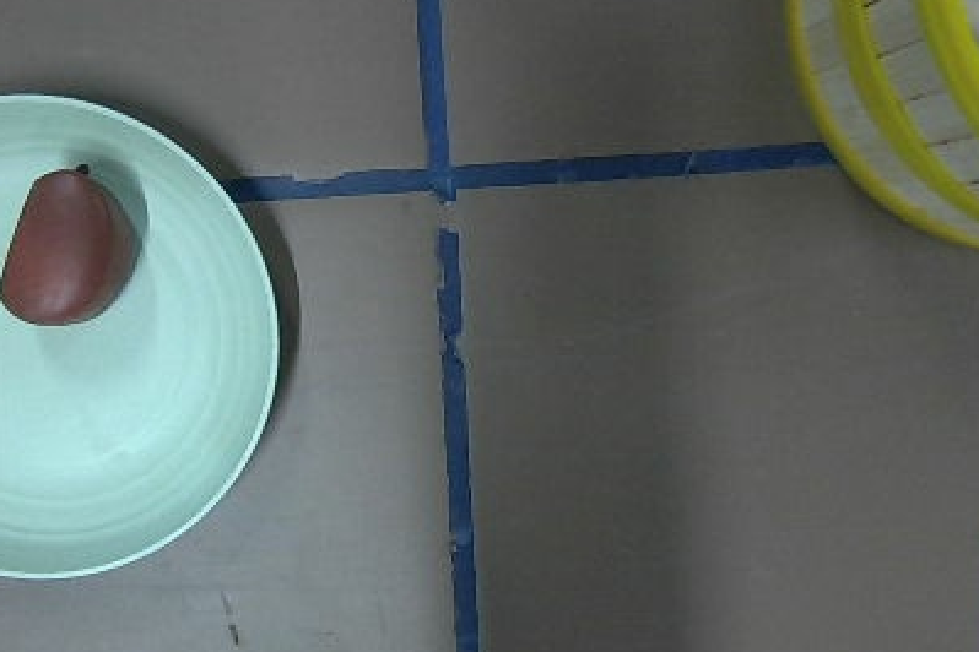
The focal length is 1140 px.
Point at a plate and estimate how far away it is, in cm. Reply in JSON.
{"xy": [84, 447], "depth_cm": 49.2}
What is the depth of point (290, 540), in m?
0.499
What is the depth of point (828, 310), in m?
0.487
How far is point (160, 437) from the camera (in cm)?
49.1
